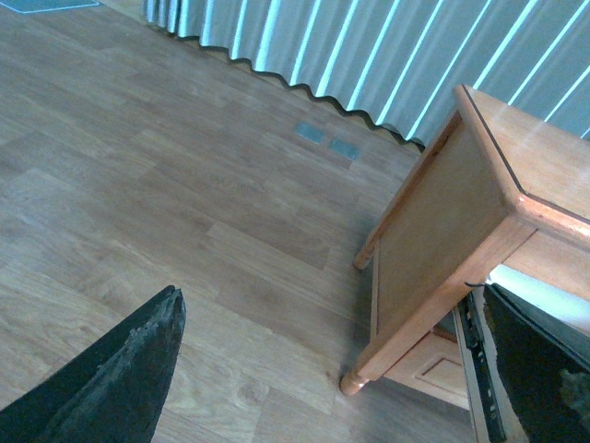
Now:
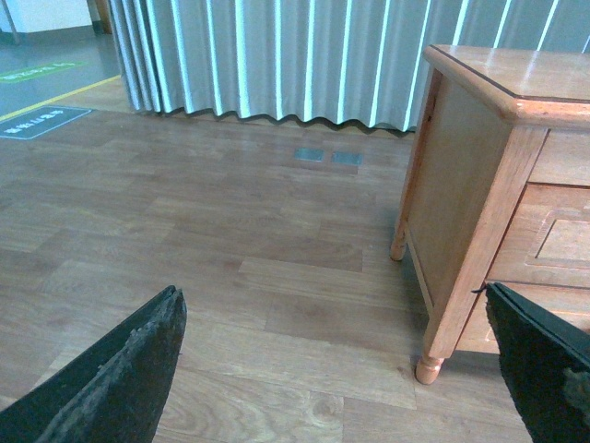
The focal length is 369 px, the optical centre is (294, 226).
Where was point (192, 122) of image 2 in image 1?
[203, 56]
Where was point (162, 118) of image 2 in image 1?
[173, 41]
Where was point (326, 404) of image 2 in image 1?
[252, 389]
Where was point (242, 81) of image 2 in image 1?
[267, 33]
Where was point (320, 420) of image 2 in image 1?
[242, 402]
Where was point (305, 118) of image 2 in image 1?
[317, 93]
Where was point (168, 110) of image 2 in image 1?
[182, 34]
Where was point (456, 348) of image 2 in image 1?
[384, 375]
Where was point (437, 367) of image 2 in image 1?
[361, 385]
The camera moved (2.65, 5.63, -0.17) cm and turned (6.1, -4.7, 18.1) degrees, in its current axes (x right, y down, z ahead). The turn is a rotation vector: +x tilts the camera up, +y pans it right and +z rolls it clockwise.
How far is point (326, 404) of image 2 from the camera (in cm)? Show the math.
Match in image 1: (252, 389)
Lens distortion: small
Corrected for the turn = (252, 389) rotated by (-6.1, 4.7, -18.1) degrees = (342, 438)
Shift in y = 438 - 404 = 34 px
Pixels from centre = 438 - 226 = 212 px
Depth = (focal length * move down - pixels from centre * move ahead) / shift = (369 * 5.63 - 212 * (-0.17)) / 34 = (2077.47 - (-36.04)) / 34 = 2113.51 / 34 = 62.2 cm
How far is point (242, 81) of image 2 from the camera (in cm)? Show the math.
Match in image 1: (267, 33)
Lens distortion: small
Corrected for the turn = (267, 33) rotated by (-6.1, 4.7, -18.1) degrees = (248, 93)
Shift in y = 93 - 81 = 12 px
Pixels from centre = 93 - 226 = -133 px
Depth = (focal length * move down - pixels from centre * move ahead) / shift = (369 * 5.63 - (-133) * (-0.17)) / 12 = (2077.47 - 22.61) / 12 = 2054.86 / 12 = 171.2 cm
